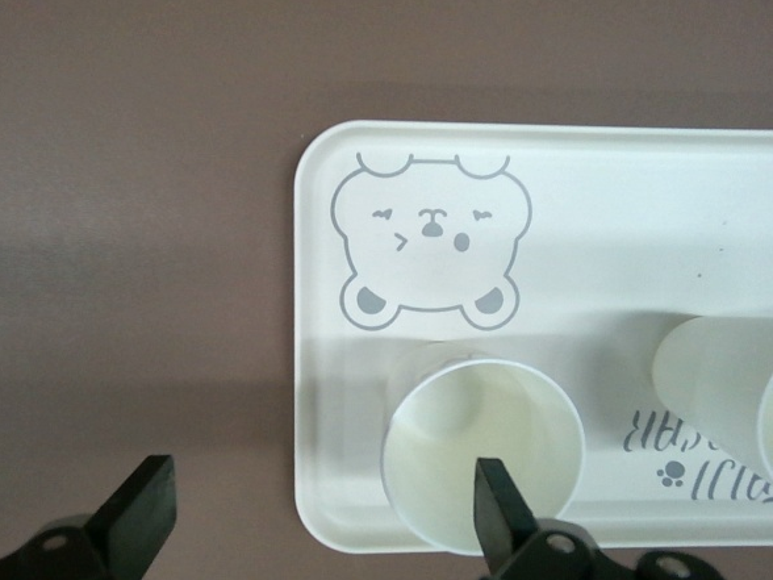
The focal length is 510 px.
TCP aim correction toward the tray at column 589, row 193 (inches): right: 5.2, then up: 4.1
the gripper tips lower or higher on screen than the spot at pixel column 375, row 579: higher
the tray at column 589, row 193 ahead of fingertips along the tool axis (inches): 4.3
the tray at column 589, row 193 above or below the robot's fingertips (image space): above
